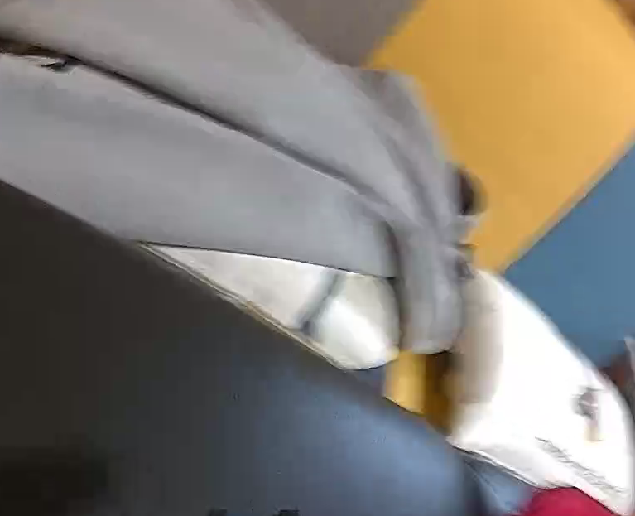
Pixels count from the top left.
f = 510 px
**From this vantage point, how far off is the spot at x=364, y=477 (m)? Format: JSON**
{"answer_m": 0.271}

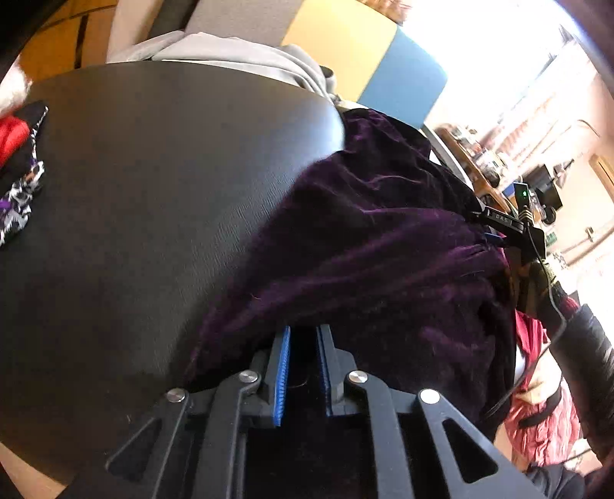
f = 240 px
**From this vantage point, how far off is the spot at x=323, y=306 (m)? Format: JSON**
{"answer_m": 0.129}

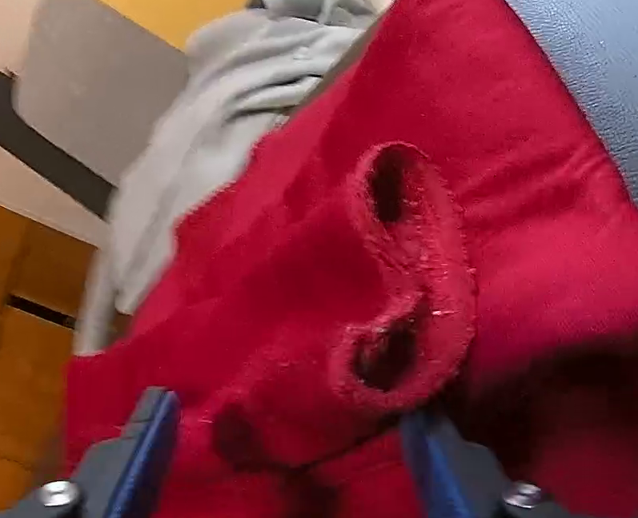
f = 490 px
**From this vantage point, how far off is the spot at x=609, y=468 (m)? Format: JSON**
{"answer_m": 0.093}

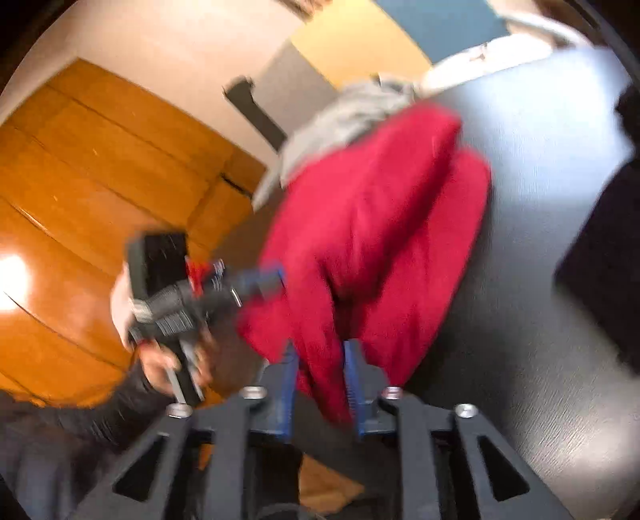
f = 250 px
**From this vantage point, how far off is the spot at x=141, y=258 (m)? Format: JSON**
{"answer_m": 0.183}

